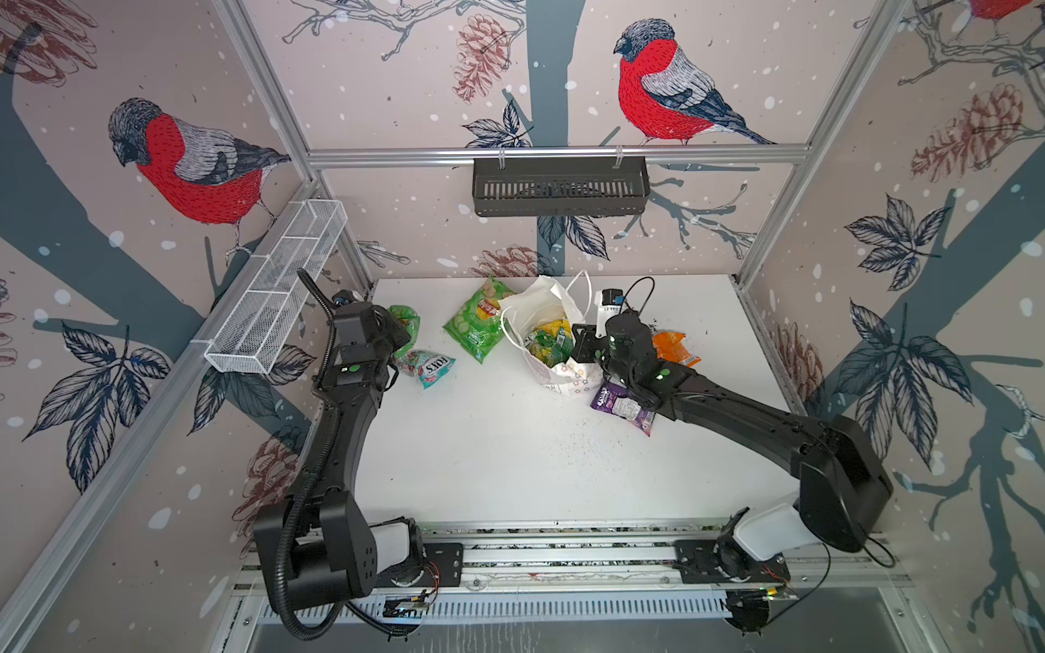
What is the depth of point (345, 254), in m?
1.156
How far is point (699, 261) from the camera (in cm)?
122.0
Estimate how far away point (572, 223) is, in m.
1.129
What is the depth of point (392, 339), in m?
0.752
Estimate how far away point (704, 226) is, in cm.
113.1
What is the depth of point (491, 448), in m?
0.898
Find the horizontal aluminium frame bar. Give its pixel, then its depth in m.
(498, 153), 0.914 m
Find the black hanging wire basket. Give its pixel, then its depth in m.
(501, 189), 0.948 m
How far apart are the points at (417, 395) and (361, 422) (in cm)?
46.1
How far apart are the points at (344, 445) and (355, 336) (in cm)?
19.3
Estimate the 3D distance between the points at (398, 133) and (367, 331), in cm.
53.4
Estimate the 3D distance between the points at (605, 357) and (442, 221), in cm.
66.1
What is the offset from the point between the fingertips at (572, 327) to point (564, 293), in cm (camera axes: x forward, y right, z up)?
0.3, -1.8, 7.1
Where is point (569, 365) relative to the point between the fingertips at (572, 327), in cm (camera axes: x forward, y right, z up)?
-2.4, -0.9, -7.8
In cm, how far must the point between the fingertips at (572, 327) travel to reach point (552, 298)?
8.6
